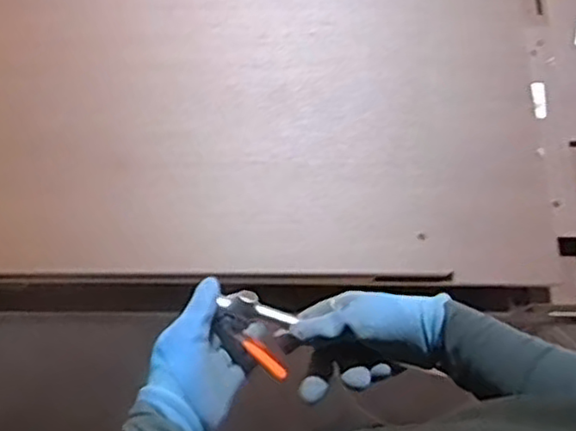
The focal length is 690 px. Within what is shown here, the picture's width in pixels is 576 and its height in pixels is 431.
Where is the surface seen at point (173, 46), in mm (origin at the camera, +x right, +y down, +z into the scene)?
(-172, -255, 1021)

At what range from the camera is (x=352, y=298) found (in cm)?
63.7

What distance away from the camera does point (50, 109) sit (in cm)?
103.0

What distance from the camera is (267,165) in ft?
3.33

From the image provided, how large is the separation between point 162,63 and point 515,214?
571mm

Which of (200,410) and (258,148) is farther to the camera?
(258,148)

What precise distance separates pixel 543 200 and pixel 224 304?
62.0 centimetres

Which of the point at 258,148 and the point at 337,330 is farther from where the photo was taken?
the point at 258,148

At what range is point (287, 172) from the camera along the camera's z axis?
3.336 ft

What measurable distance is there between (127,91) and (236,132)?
175 millimetres

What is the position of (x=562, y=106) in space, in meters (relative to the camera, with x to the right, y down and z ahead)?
(0.430, -0.173, 1.112)

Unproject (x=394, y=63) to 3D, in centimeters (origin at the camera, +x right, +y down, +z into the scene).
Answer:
(16.1, -23.2, 105.7)

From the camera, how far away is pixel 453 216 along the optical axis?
1037 mm

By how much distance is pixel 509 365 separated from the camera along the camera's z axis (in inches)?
21.98

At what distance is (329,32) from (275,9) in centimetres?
9.2

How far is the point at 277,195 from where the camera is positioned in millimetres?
1027

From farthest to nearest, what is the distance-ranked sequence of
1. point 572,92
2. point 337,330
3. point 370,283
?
point 572,92 > point 370,283 > point 337,330

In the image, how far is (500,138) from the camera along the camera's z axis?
1.07 metres

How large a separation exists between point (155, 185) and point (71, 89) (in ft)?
0.64

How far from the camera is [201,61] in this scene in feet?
3.35

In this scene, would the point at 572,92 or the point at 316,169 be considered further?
the point at 572,92

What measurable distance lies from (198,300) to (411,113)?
56.8 centimetres

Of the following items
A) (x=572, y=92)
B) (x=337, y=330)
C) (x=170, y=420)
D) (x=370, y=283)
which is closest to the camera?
(x=170, y=420)
